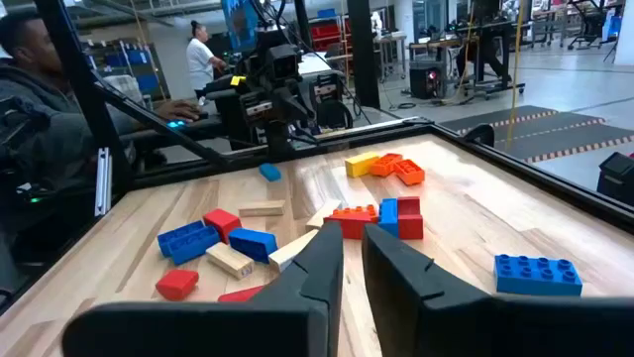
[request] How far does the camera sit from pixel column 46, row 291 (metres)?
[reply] 0.416 m or so.
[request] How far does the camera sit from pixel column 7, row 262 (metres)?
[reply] The depth is 0.529 m.
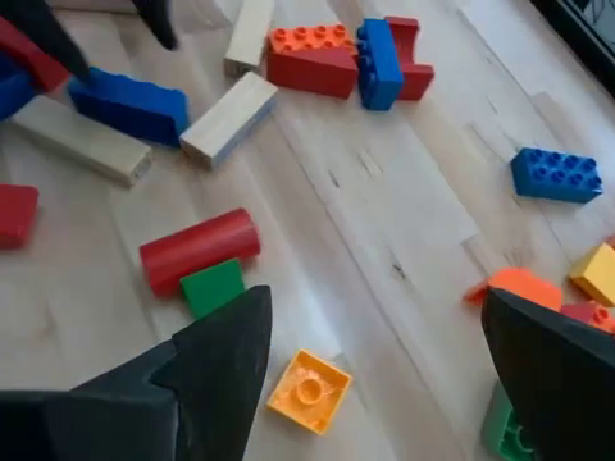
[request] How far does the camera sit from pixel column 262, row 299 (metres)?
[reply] 0.099 m or so.
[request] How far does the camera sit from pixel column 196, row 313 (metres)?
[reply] The depth is 0.225 m.
